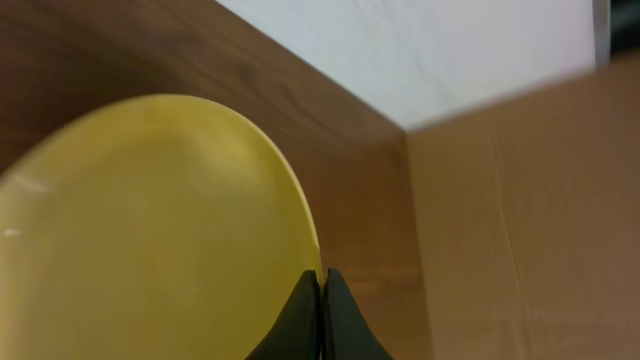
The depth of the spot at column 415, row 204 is 71.1 centimetres.
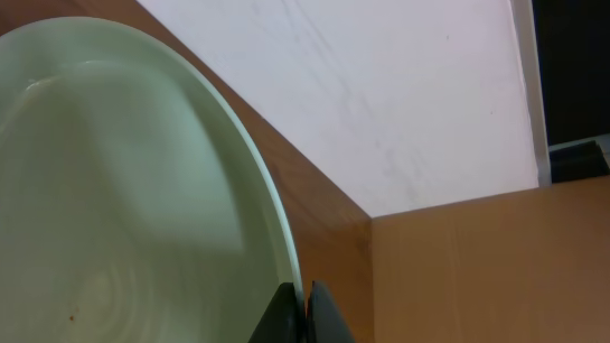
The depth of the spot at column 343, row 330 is 6.8 centimetres.
